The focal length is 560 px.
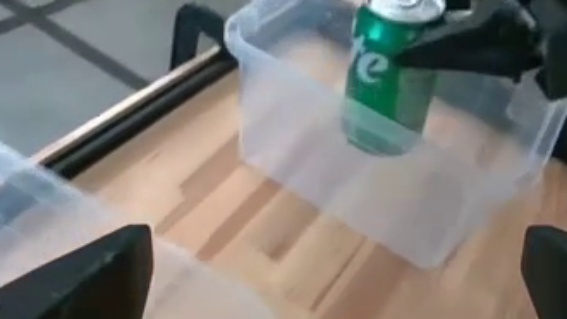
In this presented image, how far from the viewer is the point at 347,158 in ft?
1.456

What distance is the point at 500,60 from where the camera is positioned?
34.4 cm

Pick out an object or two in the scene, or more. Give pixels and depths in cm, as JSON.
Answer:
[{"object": "green can", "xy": [390, 72], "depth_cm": 38.2}]

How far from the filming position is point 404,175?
1.377ft

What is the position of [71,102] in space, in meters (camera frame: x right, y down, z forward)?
(-0.684, -0.186, 1.808)

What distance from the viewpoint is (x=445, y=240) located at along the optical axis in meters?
0.440

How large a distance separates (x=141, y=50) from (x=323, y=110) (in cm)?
178.7

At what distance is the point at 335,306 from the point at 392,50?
20.4 cm

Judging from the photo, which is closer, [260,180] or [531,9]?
[531,9]

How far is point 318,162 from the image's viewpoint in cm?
46.9

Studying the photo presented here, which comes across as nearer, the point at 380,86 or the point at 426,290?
the point at 380,86

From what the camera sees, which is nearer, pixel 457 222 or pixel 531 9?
pixel 531 9

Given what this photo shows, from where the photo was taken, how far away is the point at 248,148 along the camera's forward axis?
51.5 cm

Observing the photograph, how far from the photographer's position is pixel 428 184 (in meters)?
0.413

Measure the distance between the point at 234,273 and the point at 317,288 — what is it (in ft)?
0.221

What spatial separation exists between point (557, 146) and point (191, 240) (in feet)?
1.439

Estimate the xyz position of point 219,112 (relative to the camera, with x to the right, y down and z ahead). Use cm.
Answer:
(-6.6, -4.9, 58.0)

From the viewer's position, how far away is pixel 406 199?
0.437m
